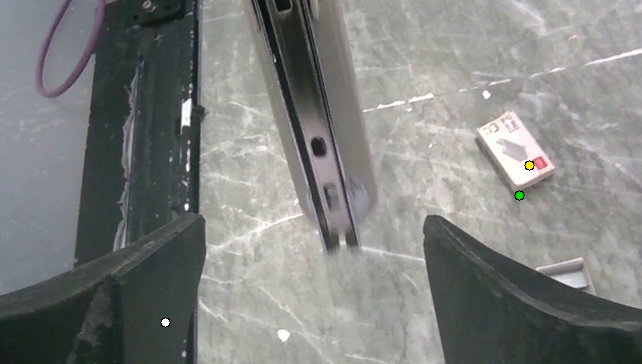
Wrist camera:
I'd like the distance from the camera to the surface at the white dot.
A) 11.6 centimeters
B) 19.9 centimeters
A
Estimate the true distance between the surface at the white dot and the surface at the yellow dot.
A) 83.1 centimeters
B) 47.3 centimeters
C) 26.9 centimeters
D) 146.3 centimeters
C
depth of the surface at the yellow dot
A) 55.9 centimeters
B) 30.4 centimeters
B
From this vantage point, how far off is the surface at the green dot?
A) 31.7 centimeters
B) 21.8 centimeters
A
